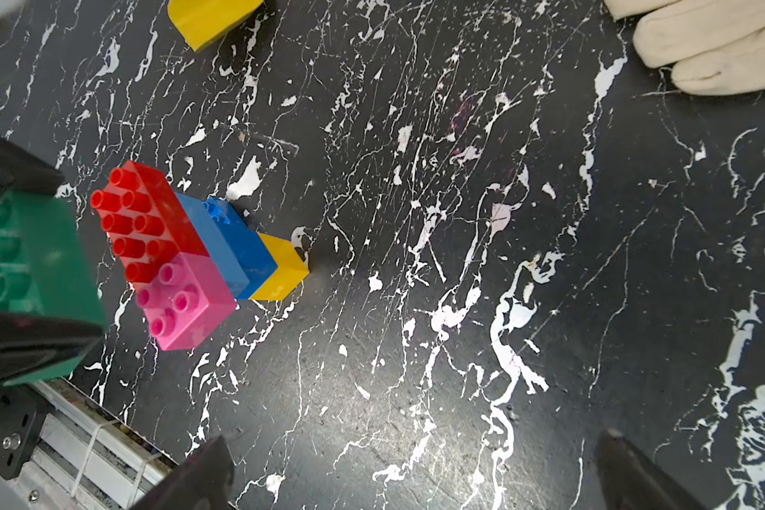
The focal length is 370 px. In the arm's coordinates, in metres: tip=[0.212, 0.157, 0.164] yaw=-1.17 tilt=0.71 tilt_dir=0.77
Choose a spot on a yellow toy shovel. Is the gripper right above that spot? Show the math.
Yellow toy shovel: pixel (218, 6)
Going straight down, the gripper lands at: (491, 373)
Error right in the image ~ -0.231 m
Error up in the image ~ 0.288 m
Image right, in the arm's axes = (cos(yaw), sin(yaw)) = (cos(-1.17), sin(-1.17)) = (0.390, -0.921)
Image up, in the arm's axes = (-sin(yaw), cos(yaw)) = (0.921, 0.390)
Move = error right * image right + error up * image up = -0.231 * (0.390, -0.921) + 0.288 * (0.921, 0.390) = (0.175, 0.325) m
New position = tip + move = (0.212, 0.157) + (0.175, 0.325) = (0.387, 0.482) m
Length of the move = sqrt(0.175**2 + 0.325**2) = 0.369 m
Lined up (within 0.02 m)? 0.369 >= 0.02, so no
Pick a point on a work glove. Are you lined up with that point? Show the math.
Work glove: pixel (735, 10)
Going straight down, the gripper lands at: (491, 373)
Error right in the image ~ 0.149 m
Error up in the image ~ 0.200 m
Image right, in the arm's axes = (cos(yaw), sin(yaw)) = (cos(-1.17), sin(-1.17)) = (0.390, -0.921)
Image up, in the arm's axes = (-sin(yaw), cos(yaw)) = (0.921, 0.390)
Move = error right * image right + error up * image up = 0.149 * (0.390, -0.921) + 0.200 * (0.921, 0.390) = (0.242, -0.059) m
New position = tip + move = (0.212, 0.157) + (0.242, -0.059) = (0.454, 0.098) m
Length of the move = sqrt(0.242**2 + (-0.059)**2) = 0.249 m
Lined up (within 0.02 m)? 0.249 >= 0.02, so no
